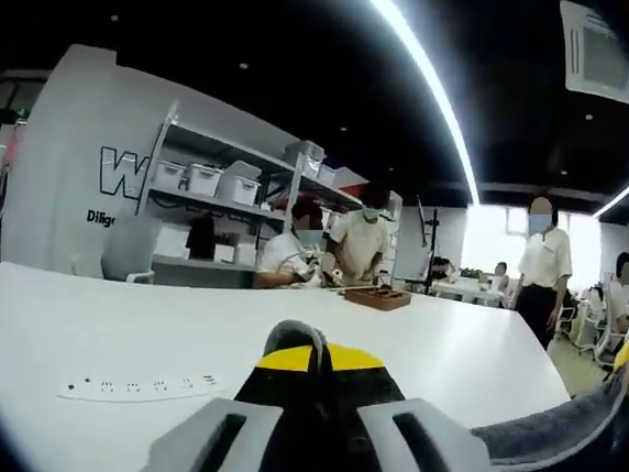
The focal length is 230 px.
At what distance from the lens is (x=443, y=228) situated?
5145mm

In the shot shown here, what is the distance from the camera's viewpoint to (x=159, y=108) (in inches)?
73.71

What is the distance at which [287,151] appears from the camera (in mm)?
3021

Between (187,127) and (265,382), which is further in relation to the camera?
(187,127)

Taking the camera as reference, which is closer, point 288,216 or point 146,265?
point 146,265

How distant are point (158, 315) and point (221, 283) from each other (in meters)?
2.180

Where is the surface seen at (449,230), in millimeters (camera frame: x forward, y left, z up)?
(5049, -3311, 154)

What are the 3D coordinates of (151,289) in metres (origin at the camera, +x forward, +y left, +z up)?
(0.628, 0.551, -0.177)

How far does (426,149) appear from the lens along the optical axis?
3.242m

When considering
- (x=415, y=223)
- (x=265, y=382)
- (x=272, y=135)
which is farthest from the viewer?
(x=415, y=223)

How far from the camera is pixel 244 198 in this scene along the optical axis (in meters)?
2.098

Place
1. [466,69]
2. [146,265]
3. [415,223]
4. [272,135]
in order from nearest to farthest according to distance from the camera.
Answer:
[146,265]
[466,69]
[272,135]
[415,223]

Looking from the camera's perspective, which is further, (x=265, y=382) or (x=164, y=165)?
(x=164, y=165)

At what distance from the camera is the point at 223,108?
2.455 metres

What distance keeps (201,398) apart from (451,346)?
26.10 inches

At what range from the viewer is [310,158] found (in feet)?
9.110

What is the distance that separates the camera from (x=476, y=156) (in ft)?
10.288

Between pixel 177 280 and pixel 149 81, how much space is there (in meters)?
2.285

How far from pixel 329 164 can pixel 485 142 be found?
2752mm

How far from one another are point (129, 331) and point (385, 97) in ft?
9.659

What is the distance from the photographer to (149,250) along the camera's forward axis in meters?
1.275

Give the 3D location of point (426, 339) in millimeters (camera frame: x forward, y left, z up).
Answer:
(614, -348, -320)

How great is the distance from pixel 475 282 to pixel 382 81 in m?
2.847
